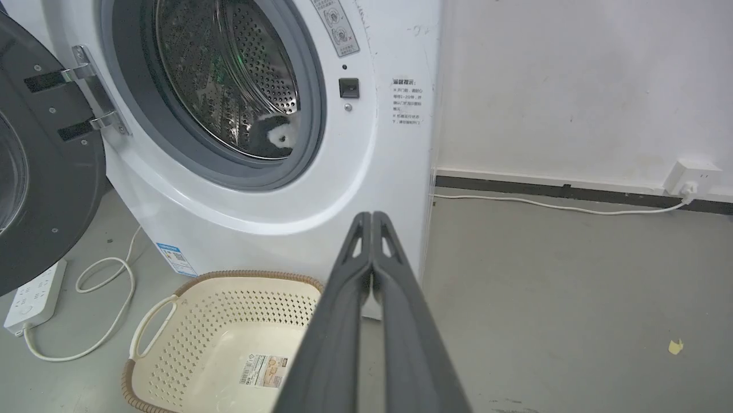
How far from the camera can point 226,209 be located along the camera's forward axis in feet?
1.664

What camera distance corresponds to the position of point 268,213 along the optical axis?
482 millimetres

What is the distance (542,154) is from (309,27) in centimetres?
75.5

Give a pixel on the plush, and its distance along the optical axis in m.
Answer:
(275,136), 0.577 m

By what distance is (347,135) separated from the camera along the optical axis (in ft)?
1.188

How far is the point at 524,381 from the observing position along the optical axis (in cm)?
51.5

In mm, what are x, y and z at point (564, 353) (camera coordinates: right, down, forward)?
(390, 250, 545)

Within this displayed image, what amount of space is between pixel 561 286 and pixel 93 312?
114.3cm

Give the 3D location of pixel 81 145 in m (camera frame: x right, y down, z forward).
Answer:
(-0.446, -0.126, 0.421)

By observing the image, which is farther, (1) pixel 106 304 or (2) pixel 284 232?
(1) pixel 106 304

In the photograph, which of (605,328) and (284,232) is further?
(605,328)

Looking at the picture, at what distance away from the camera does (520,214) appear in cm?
82.8

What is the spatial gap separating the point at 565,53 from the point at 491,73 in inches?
6.64

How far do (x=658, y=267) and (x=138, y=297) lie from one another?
1.311 meters

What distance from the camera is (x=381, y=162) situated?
0.352 meters

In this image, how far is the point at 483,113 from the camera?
2.545 feet

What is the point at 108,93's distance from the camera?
0.425 m

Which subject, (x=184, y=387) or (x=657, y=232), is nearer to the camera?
(x=184, y=387)

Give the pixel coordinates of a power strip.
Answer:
[34, 295]
